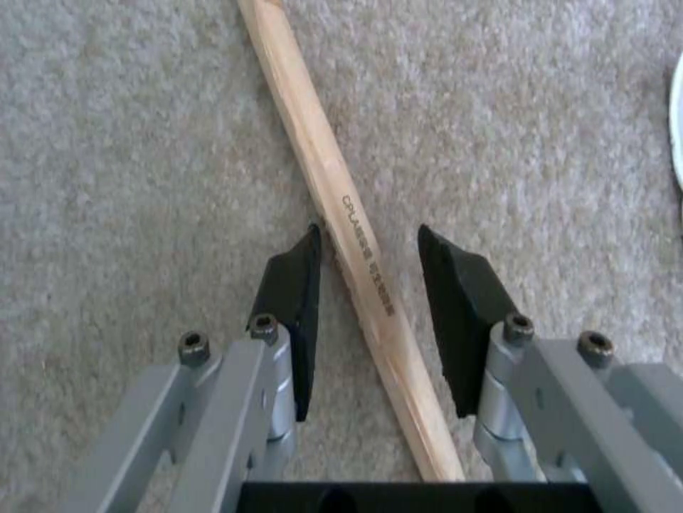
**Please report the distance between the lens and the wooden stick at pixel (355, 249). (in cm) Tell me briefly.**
Approximately 12.4 centimeters.

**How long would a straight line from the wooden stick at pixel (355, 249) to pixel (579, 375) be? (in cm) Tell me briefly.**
Looks like 7.4 centimeters.

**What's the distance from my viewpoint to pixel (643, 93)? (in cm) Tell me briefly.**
About 16.6 centimeters.

